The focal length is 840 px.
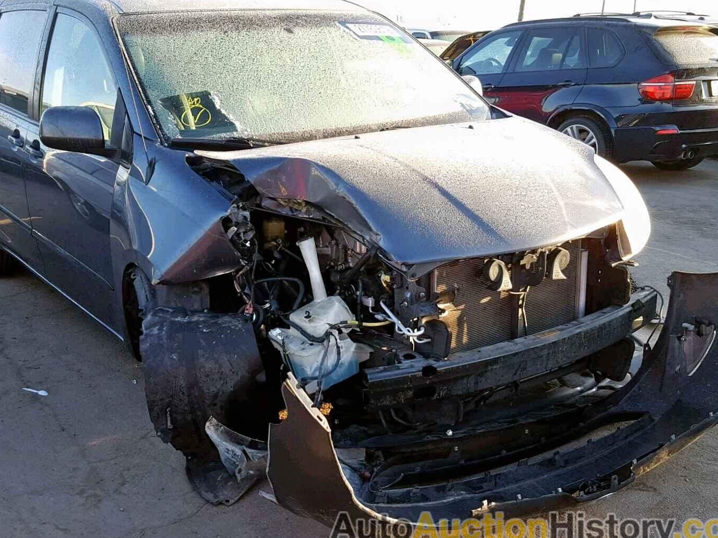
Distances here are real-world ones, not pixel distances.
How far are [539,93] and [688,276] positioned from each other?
20.5 feet

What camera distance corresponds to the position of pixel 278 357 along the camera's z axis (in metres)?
3.22

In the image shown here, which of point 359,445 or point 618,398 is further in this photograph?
point 618,398

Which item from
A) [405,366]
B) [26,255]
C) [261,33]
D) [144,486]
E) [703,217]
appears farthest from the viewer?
[703,217]

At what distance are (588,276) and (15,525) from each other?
2522mm

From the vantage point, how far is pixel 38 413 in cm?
413

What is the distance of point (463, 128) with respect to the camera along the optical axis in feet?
12.9

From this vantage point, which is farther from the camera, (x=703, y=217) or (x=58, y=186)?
(x=703, y=217)

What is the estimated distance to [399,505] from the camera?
2.69 m

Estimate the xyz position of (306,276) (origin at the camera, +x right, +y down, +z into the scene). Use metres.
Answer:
(-0.21, 0.03, 3.37)

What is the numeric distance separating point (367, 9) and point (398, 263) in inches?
101

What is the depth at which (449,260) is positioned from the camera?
111 inches

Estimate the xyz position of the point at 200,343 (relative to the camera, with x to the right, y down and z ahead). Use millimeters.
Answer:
(-564, 266, 2988)

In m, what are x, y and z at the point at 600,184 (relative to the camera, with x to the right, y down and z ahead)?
(0.99, -0.35, 3.43)

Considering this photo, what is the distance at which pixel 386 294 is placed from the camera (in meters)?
3.14

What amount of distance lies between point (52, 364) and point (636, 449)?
3163 millimetres

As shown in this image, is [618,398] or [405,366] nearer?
[405,366]

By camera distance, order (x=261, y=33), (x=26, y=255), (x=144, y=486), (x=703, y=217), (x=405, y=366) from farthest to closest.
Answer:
1. (x=703, y=217)
2. (x=26, y=255)
3. (x=261, y=33)
4. (x=144, y=486)
5. (x=405, y=366)

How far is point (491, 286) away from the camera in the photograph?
123 inches

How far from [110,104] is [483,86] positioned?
7007mm

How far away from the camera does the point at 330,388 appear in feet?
10.1

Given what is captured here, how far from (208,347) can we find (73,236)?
1.65 metres

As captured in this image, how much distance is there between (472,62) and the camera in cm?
1038
